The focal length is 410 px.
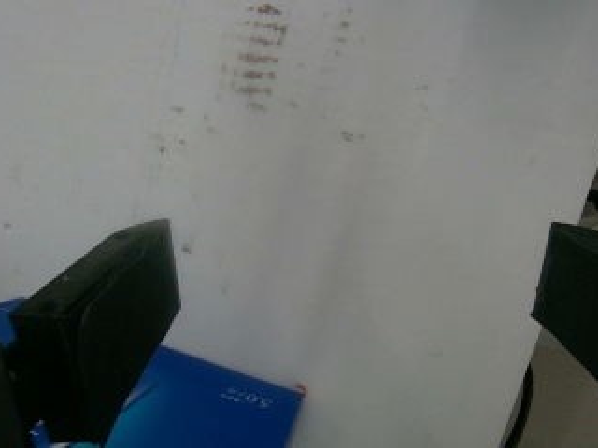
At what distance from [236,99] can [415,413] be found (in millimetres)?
259

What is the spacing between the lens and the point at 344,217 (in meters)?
0.28

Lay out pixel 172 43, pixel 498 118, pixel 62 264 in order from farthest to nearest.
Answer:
pixel 62 264 > pixel 172 43 > pixel 498 118

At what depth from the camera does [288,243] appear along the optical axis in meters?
0.29

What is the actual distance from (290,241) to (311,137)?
7.5 centimetres

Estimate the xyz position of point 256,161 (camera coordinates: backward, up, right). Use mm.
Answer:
(-292, 45, -30)

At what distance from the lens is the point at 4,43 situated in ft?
1.05

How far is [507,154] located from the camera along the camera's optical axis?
26.1 centimetres

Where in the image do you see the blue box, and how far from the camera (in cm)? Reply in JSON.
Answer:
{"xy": [200, 400], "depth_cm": 26.9}

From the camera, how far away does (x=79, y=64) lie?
311 millimetres

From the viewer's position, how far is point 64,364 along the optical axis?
0.06 meters

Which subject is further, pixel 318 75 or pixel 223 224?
pixel 223 224

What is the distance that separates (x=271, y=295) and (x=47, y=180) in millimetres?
199

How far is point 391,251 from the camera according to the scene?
0.28m

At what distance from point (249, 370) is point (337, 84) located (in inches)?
8.56

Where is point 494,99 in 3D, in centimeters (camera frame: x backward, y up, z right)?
(-25.9, 8.2, 12.8)

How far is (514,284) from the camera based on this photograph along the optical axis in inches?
10.52

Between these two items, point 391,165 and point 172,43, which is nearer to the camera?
point 391,165
